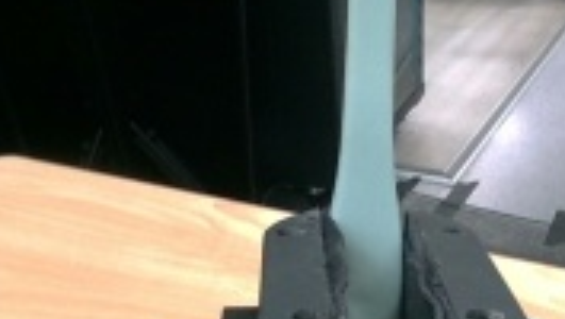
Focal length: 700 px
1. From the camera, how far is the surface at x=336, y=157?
1.52 metres
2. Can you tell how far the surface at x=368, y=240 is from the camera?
0.09 metres
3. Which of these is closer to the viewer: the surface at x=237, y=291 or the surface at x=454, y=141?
the surface at x=237, y=291
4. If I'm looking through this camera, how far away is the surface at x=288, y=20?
1.34 metres
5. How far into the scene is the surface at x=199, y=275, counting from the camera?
0.36 metres
